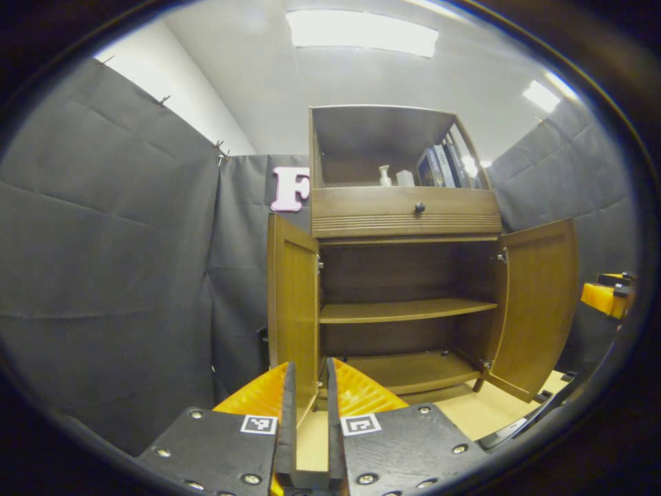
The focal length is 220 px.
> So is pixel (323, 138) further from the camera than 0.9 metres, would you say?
no
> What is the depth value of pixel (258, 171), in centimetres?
Around 52.1 centimetres.
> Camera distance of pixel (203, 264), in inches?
Its depth is about 16.9 inches.
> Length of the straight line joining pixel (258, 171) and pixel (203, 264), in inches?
My estimate is 11.9 inches.
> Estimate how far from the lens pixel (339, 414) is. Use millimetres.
Approximately 69 millimetres.
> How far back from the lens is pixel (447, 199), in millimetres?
Approximately 242 millimetres.
